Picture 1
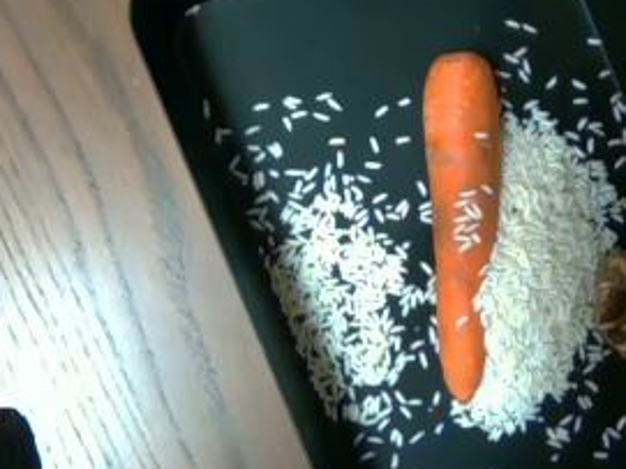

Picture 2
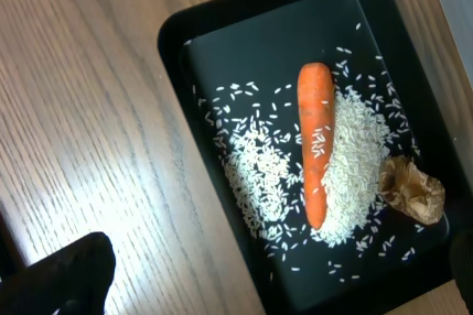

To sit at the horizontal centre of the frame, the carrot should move left.
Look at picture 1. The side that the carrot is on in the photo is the right.
